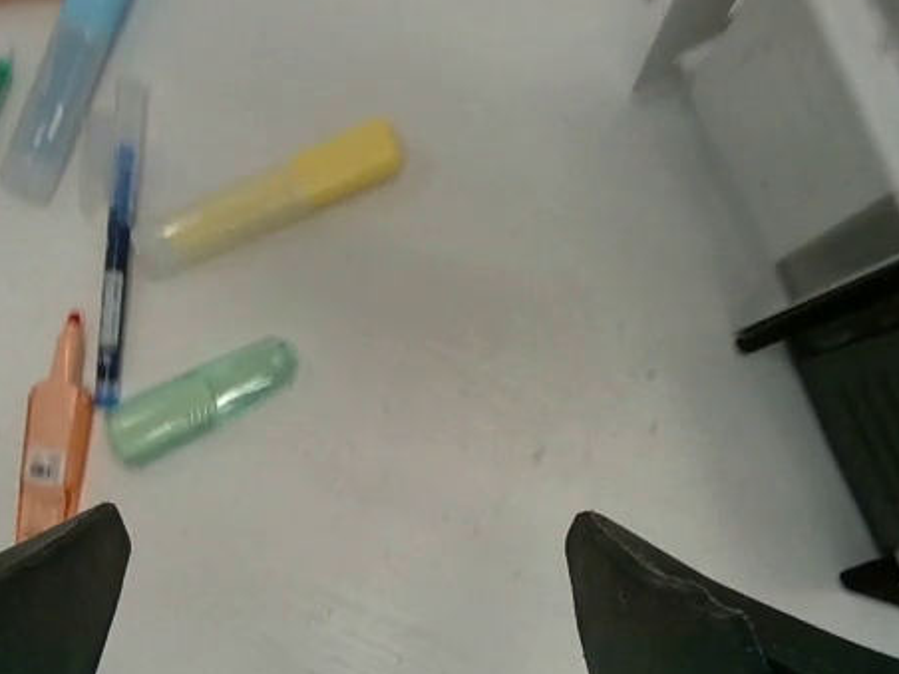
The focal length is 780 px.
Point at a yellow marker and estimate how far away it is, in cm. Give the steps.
Position in the image: (323, 175)
Opposite edges: (142, 256), (398, 141)
Apparent size = sqrt((398 - 142)^2 + (256 - 141)^2) = 281 px
Physical size ≈ 11.9 cm
Distance = focal length * physical size / apparent size = 780 * 11.9 / 281 = 33.0 cm
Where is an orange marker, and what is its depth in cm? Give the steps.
Position in the image: (56, 430)
Opposite edges: (26, 424), (89, 431)
Apparent size = sqrt((89 - 26)^2 + (431 - 424)^2) = 63 px
Physical size ≈ 2.6 cm
Distance = focal length * physical size / apparent size = 780 * 2.6 / 63 = 32.2 cm
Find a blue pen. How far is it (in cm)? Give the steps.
Position in the image: (132, 100)
Opposite edges: (109, 407), (132, 79)
Apparent size = sqrt((132 - 109)^2 + (407 - 79)^2) = 329 px
Physical size ≈ 14.5 cm
Distance = focal length * physical size / apparent size = 780 * 14.5 / 329 = 34.4 cm
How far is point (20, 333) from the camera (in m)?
0.34
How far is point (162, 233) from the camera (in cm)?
32.9
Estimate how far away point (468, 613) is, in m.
0.32
